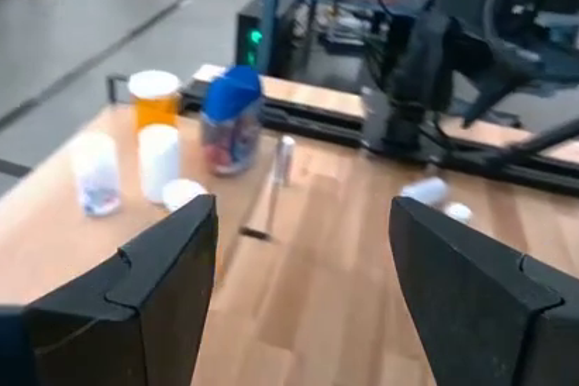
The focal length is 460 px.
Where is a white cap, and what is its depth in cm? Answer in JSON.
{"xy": [152, 85], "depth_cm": 43.1}
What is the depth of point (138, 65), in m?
2.810
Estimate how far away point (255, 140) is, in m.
0.417
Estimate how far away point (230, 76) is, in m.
0.399
